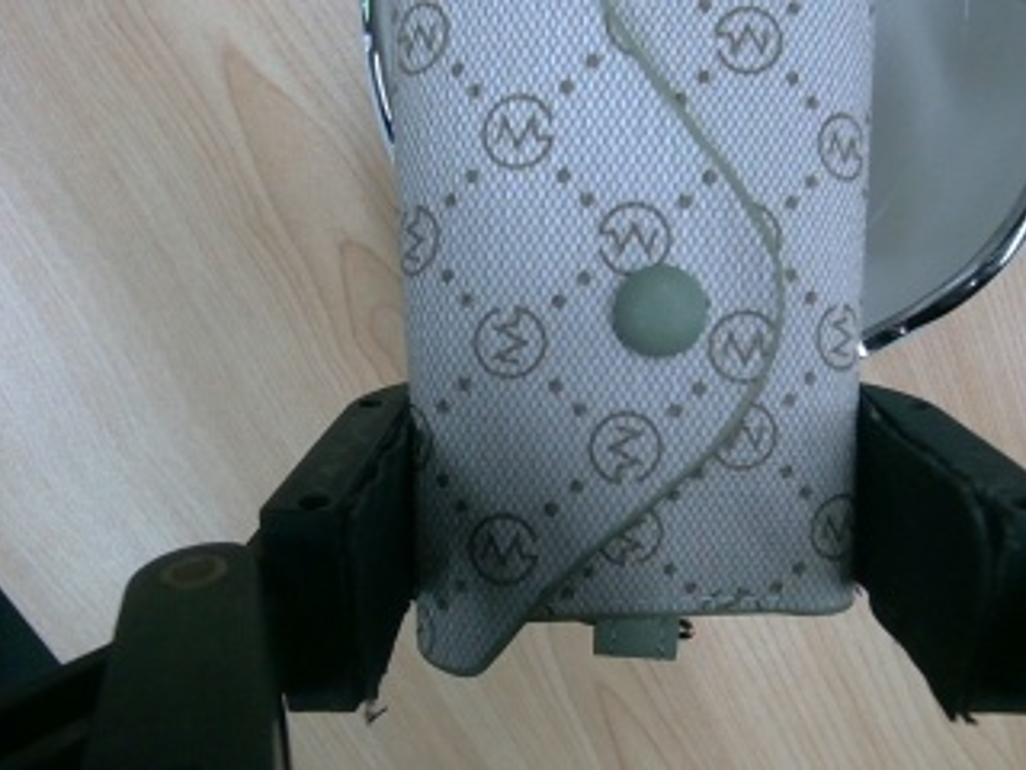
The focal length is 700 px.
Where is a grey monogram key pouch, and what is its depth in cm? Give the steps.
Location: (636, 322)
Edges: (408, 336), (854, 336)
Apparent size = 854 - 408 = 446 px
True size ≈ 5.4 cm
Distance = focal length * true size / apparent size = 700 * 5.4 / 446 = 8.5 cm
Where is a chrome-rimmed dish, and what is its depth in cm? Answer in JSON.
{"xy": [1021, 242], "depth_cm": 11.8}
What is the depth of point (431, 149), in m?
0.080
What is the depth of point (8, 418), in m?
0.188
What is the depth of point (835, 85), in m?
0.080
